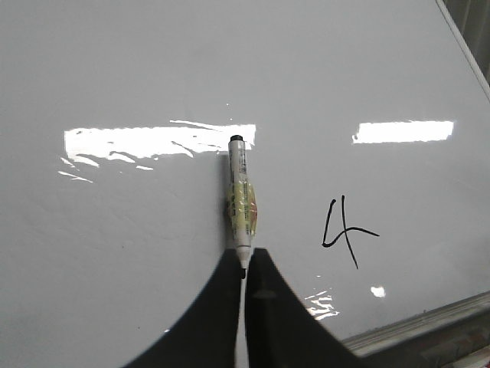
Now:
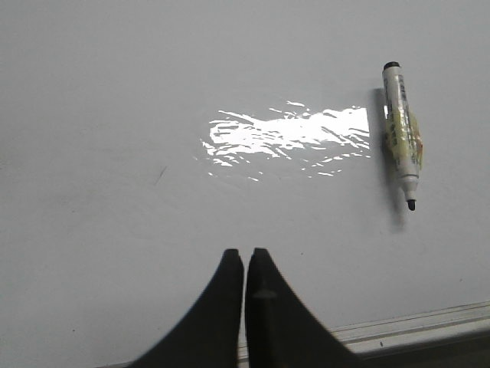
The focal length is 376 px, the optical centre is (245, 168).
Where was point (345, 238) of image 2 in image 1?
[183, 308]
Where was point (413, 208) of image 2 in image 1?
[243, 277]
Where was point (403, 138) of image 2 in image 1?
[241, 210]
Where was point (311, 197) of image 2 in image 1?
[153, 266]
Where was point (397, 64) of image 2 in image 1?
[241, 138]
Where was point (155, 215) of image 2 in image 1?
out of view
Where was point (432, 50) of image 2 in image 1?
[271, 123]
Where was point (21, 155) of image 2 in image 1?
out of view
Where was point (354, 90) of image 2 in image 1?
[202, 155]
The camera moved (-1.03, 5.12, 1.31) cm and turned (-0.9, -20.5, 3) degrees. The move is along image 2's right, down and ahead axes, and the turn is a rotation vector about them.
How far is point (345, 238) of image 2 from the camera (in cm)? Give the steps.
Match in image 1: (183, 308)
Lens distortion: small
With the camera's turn undone = (183, 308) rotated by (0.9, 20.5, -3) degrees = (326, 302)
Parallax in y = 302 - 238 = 64 px
Pixels from centre = 302 - 168 = 134 px
Depth = (focal length * move down - pixels from centre * move ahead) / parallax = (376 * 5.12 - 134 * 1.31) / 64 = (1925.12 - 175.54) / 64 = 1749.58 / 64 = 27.3 cm
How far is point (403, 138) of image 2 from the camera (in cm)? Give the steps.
Match in image 1: (241, 210)
Lens distortion: small
With the camera's turn undone = (241, 210) rotated by (0.9, 20.5, -3) degrees = (383, 203)
Parallax in y = 203 - 138 = 65 px
Pixels from centre = 203 - 168 = 35 px
Depth = (focal length * move down - pixels from centre * move ahead) / parallax = (376 * 5.12 - 35 * 1.31) / 65 = (1925.12 - 45.85) / 65 = 1879.27 / 65 = 28.9 cm
